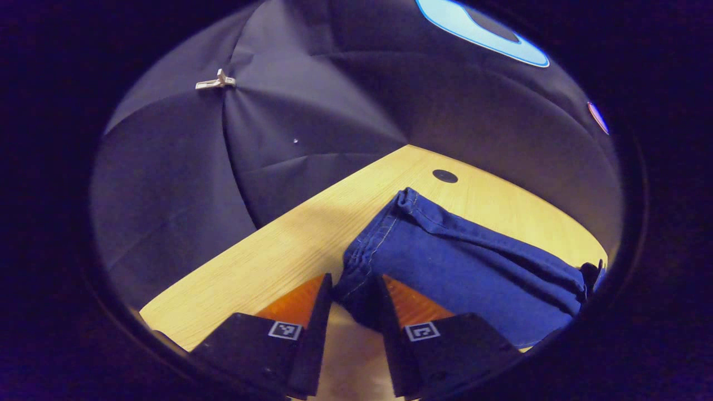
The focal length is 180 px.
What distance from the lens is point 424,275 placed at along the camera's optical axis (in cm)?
12.9

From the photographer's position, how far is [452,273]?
0.421 ft

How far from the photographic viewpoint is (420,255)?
0.153 m

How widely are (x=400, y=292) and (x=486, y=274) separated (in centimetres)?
10.1

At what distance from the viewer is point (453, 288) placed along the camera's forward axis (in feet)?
0.375

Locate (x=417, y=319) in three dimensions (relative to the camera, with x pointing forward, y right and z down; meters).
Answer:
(0.061, 0.028, 0.060)

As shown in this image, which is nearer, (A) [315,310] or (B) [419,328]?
(B) [419,328]

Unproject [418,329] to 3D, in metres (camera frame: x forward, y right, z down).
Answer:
(0.051, 0.025, 0.057)

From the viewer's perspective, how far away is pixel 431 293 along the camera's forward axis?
0.113 m

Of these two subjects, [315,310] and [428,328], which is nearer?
[428,328]

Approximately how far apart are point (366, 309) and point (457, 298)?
7.3cm

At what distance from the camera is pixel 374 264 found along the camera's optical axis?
14.4 cm

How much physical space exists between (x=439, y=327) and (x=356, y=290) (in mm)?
80

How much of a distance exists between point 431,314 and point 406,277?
0.068 meters

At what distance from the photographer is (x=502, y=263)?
12.6 cm

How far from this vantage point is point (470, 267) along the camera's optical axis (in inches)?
5.20

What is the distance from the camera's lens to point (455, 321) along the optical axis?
0.050m

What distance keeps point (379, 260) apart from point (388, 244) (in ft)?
0.081

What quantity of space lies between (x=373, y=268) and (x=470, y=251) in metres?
0.103

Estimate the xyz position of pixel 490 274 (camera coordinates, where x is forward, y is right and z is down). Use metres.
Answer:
(0.121, 0.129, 0.077)
